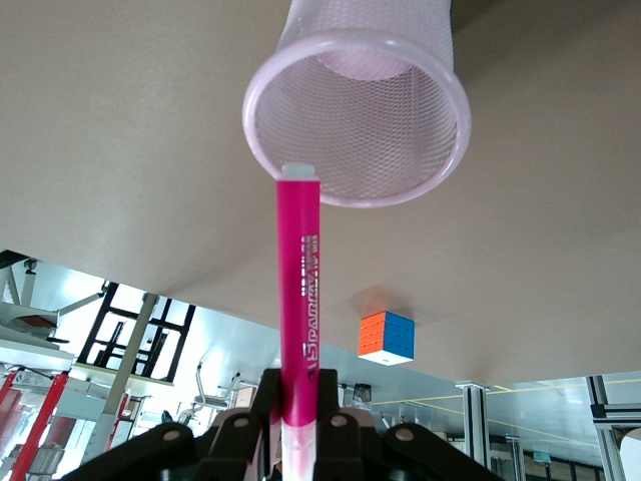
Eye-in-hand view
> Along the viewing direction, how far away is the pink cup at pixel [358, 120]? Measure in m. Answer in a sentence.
I'd estimate 0.210 m.
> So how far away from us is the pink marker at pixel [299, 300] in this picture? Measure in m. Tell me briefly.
Roughly 0.128 m.
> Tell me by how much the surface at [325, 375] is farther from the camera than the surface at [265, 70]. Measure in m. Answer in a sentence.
The gap is 0.026 m.
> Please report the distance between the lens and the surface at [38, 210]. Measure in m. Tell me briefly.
0.426 m or so.
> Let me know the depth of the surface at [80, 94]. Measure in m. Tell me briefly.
Roughly 0.270 m.
